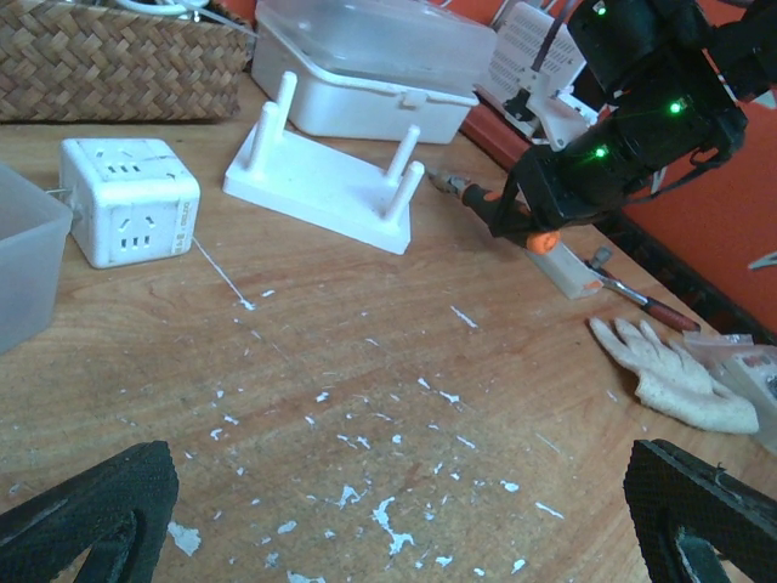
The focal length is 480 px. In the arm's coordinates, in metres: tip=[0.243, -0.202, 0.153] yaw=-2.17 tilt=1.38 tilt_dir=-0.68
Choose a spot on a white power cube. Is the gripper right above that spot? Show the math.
White power cube: at (134, 197)
Going straight down, the gripper lands: below the picture
Error right in the picture ≈ -0.123 m
Error up in the picture ≈ 0.174 m
Picture right, in the arm's axes = (cos(yaw), sin(yaw)) = (cos(-2.17), sin(-2.17)) = (-0.564, -0.826)
Picture up, in the arm's axes = (-sin(yaw), cos(yaw)) = (0.826, -0.564)
Move = error right * picture right + error up * picture up = -0.123 * (-0.564, -0.826) + 0.174 * (0.826, -0.564) = (0.213, 0.003) m
Target = tip + move = (0.243, -0.202) + (0.213, 0.003) = (0.456, -0.199) m
Distance to move = sqrt(0.213^2 + 0.003^2) = 0.213 m
Lined up (within 0.02 m)? 0.213 >= 0.02, so no
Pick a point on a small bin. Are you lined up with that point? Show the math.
Small bin: at (37, 221)
Going straight down, the gripper lands: below the picture
Error right in the picture ≈ -0.141 m
Error up in the picture ≈ 0.123 m
Picture right, in the arm's axes = (cos(yaw), sin(yaw)) = (cos(-2.17), sin(-2.17)) = (-0.564, -0.826)
Picture up, in the arm's axes = (-sin(yaw), cos(yaw)) = (0.826, -0.564)
Move = error right * picture right + error up * picture up = -0.141 * (-0.564, -0.826) + 0.123 * (0.826, -0.564) = (0.181, 0.047) m
Target = tip + move = (0.243, -0.202) + (0.181, 0.047) = (0.424, -0.155) m
Distance to move = sqrt(0.181^2 + 0.047^2) = 0.187 m
Lined up (within 0.02 m)? 0.187 >= 0.02, so no
